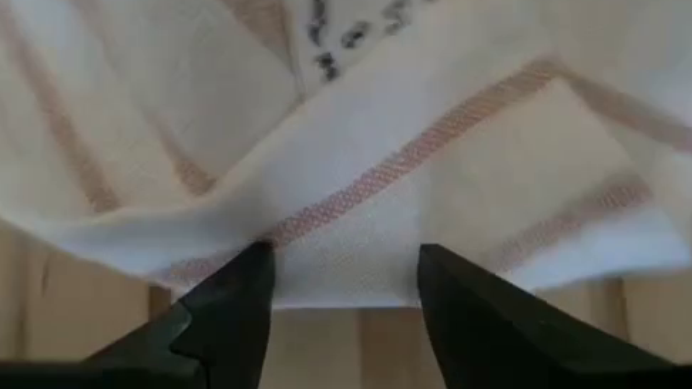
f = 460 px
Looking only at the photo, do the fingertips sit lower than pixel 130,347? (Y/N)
N
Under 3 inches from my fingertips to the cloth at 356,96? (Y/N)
Y
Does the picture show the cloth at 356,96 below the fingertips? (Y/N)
N
